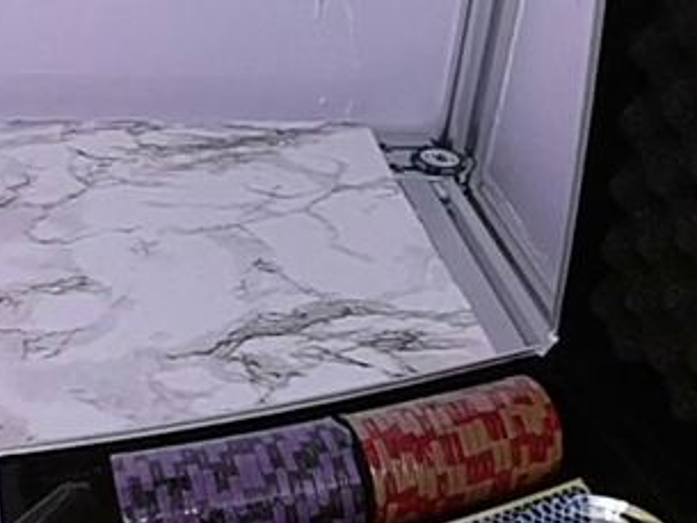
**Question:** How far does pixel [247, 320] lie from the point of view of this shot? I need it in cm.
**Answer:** 34.6

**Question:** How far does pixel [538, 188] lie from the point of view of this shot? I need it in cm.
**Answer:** 47.0

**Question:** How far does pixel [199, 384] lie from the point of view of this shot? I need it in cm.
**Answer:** 30.9

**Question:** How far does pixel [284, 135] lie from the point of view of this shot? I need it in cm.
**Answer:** 50.1

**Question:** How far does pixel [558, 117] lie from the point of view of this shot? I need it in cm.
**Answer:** 44.7

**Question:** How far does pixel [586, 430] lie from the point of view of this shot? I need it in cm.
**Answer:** 25.7

